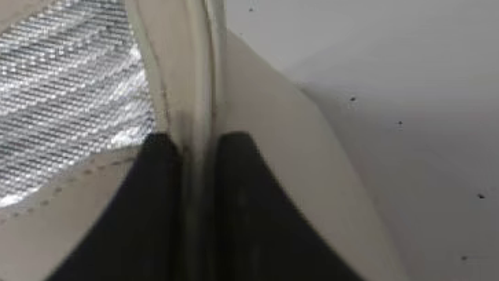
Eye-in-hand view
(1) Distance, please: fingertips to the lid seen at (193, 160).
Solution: 12 millimeters
